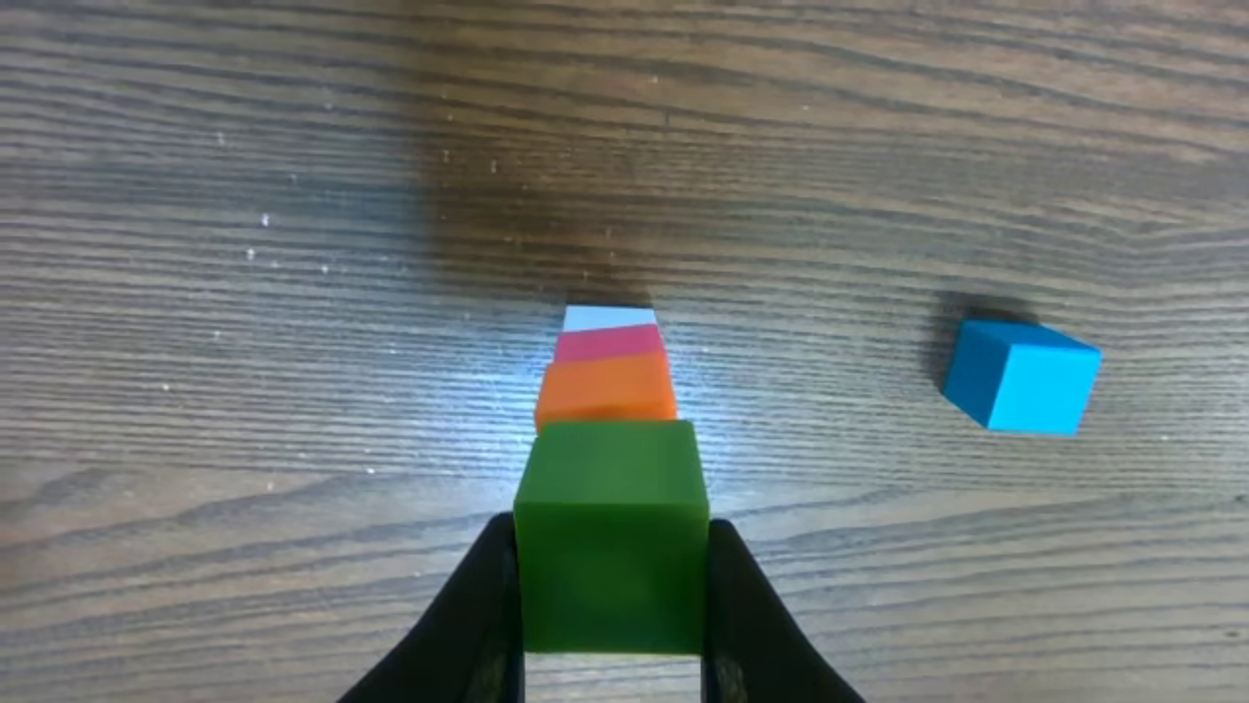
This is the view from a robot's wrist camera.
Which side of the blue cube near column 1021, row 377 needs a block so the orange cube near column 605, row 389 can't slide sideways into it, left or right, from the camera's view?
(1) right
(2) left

(2)

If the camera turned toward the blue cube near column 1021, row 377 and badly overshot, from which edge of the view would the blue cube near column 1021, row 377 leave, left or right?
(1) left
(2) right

(1)

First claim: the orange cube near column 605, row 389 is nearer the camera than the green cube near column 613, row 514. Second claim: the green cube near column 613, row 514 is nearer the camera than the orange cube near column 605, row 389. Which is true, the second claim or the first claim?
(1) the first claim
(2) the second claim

(2)

